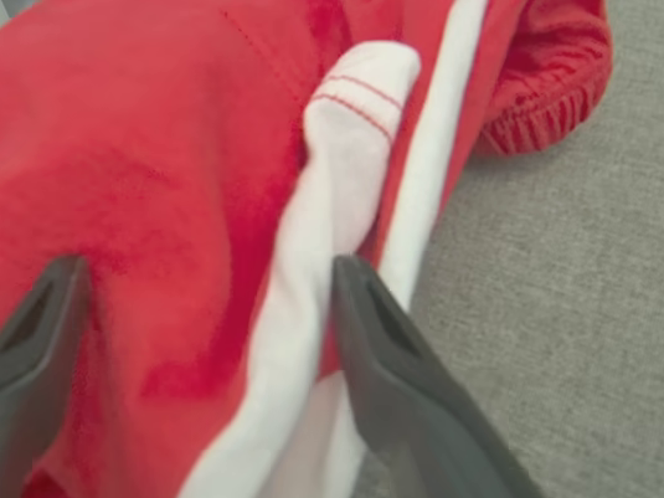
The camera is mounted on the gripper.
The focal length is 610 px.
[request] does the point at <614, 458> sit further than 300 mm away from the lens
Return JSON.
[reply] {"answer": false}
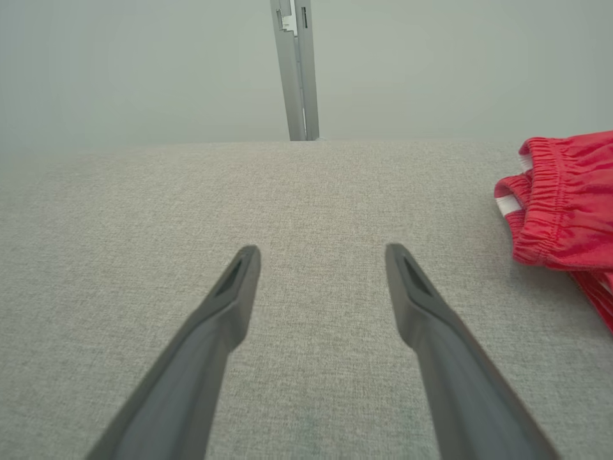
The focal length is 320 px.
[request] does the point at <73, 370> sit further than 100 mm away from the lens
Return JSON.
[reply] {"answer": true}
